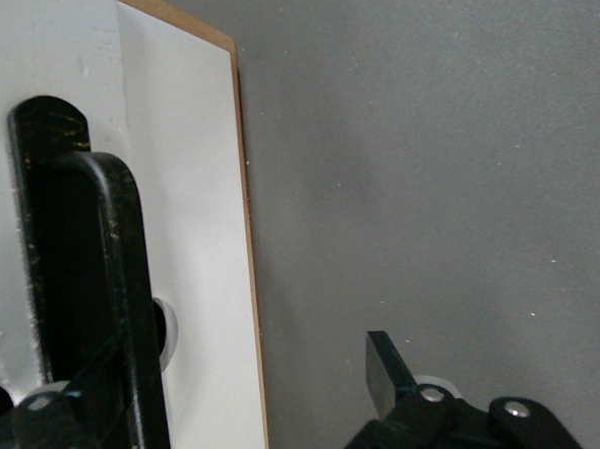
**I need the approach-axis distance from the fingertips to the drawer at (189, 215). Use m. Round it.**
About 0.05 metres.

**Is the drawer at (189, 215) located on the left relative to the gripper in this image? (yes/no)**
Yes.

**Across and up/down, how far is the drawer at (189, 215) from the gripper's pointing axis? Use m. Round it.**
Left by 0.04 metres / up by 0.05 metres.

